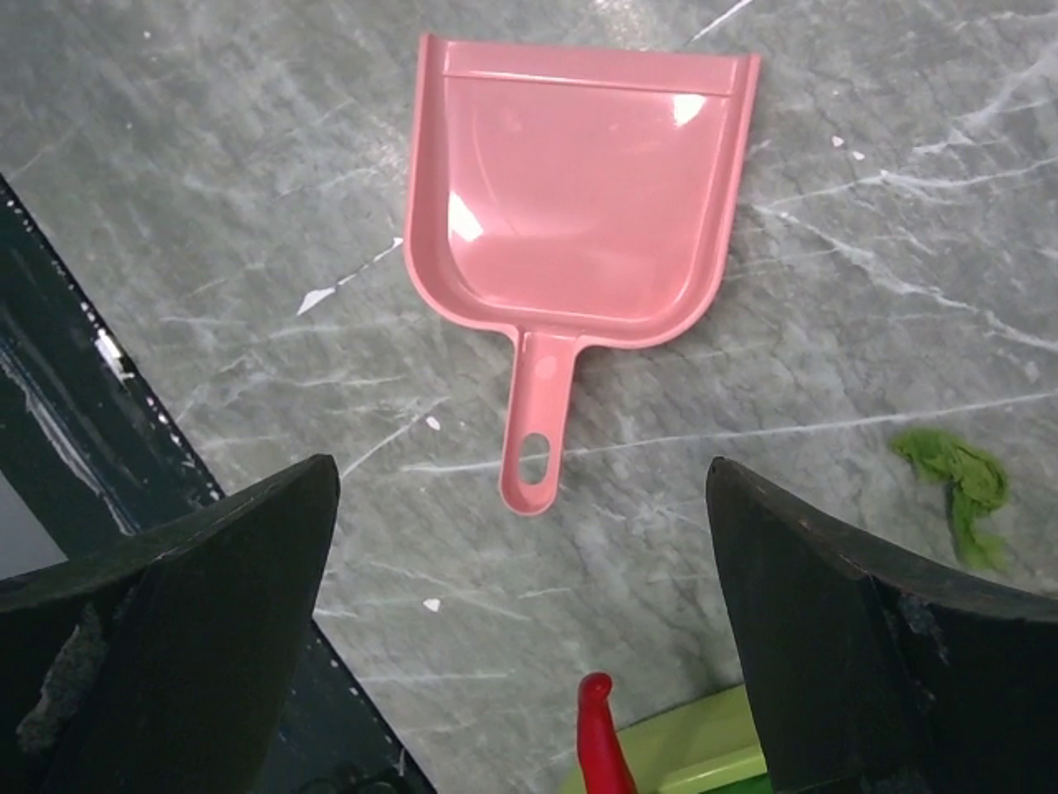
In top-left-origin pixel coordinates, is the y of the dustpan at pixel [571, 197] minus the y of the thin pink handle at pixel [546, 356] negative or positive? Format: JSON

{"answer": "negative"}

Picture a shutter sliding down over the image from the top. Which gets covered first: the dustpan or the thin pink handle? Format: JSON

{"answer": "the dustpan"}

